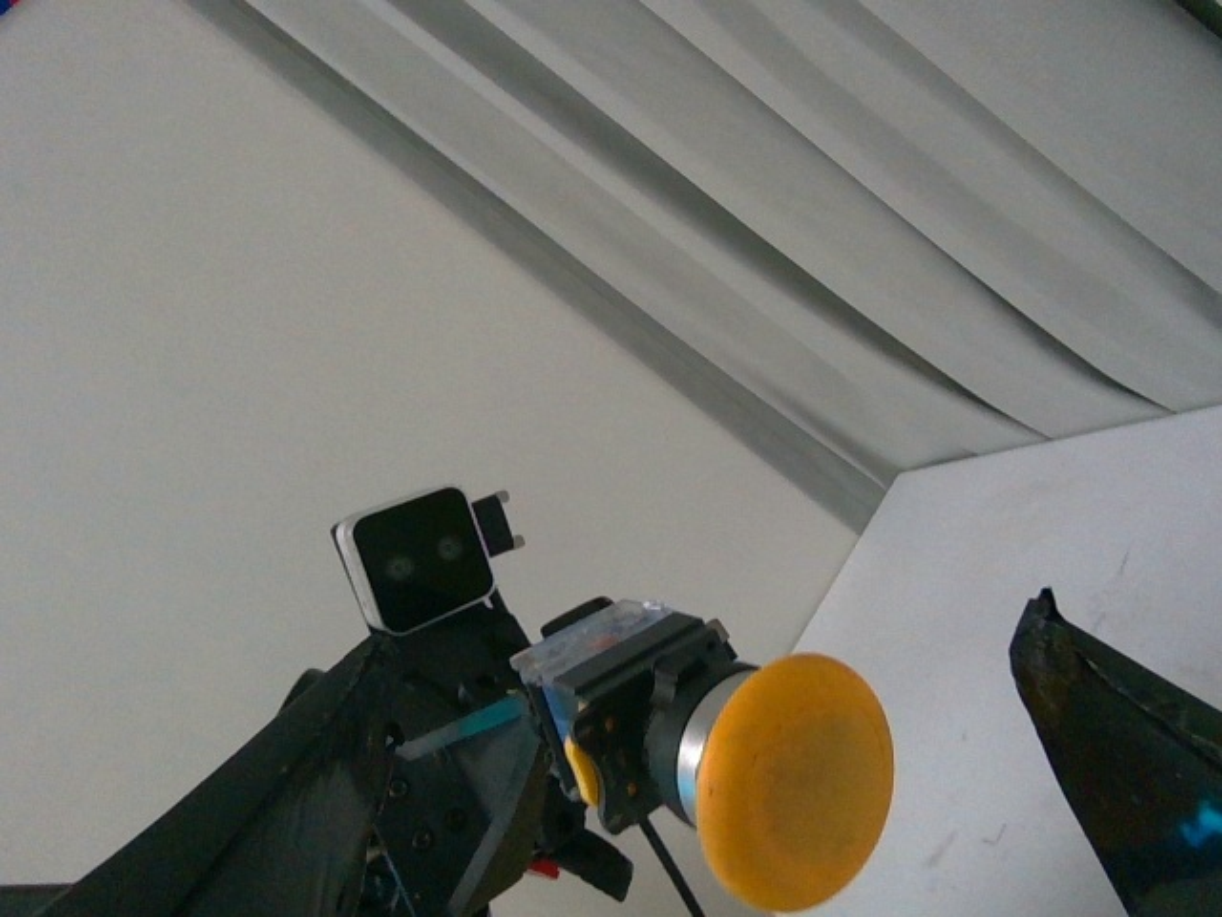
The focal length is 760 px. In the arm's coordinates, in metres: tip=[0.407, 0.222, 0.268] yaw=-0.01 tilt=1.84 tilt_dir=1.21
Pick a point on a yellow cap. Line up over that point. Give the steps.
Yellow cap: at (795, 778)
Spot straight below the gripper: below the image
Gap right in the image ≈ -0.013 m
Gap up in the image ≈ 0.040 m
Image right, in the arm's axes = (cos(yaw), sin(yaw)) = (cos(-0.01), sin(-0.01)) = (1.000, -0.010)
Image up, in the arm's axes = (-sin(yaw), cos(yaw)) = (0.010, 1.000)
Move = gap right * image right + gap up * image up = -0.013 * (1.000, -0.010) + 0.040 * (0.010, 1.000) = (-0.013, 0.040) m
New position = tip + move = (0.407, 0.222) + (-0.013, 0.040) = (0.394, 0.262) m
Distance to move = sqrt((-0.013)^2 + 0.040^2) = 0.042 m
Lined up to begin with (within 0.02 m)? 0.042 >= 0.02, so no
